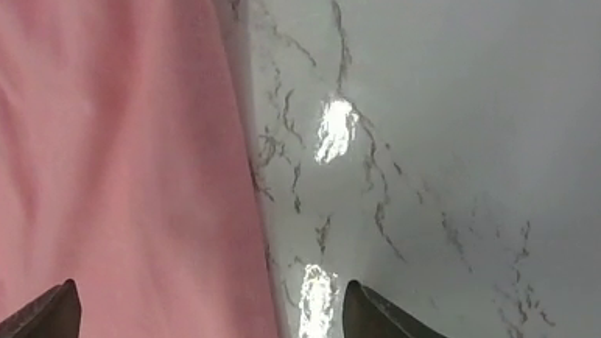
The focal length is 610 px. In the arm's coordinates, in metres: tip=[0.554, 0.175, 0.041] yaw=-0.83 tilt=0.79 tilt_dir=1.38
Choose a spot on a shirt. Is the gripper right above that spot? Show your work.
Shirt: at (48, 184)
Where the gripper would land: (246, 278)
Gap right in the image ≈ -0.068 m
Gap up in the image ≈ 0.019 m
Image right, in the arm's axes = (cos(yaw), sin(yaw)) = (cos(-0.83), sin(-0.83)) = (0.675, -0.738)
Image up, in the arm's axes = (-sin(yaw), cos(yaw)) = (0.738, 0.675)
Move = gap right × image right + gap up × image up = -0.068 × (0.675, -0.738) + 0.019 × (0.738, 0.675) = (-0.032, 0.063) m
New position = tip + move = (0.554, 0.175) + (-0.032, 0.063) = (0.522, 0.238) m
Distance to move = √((-0.032)² + 0.063²) = 0.071 m
Lined up (within 0.02 m)? 0.071 ≥ 0.02, so no
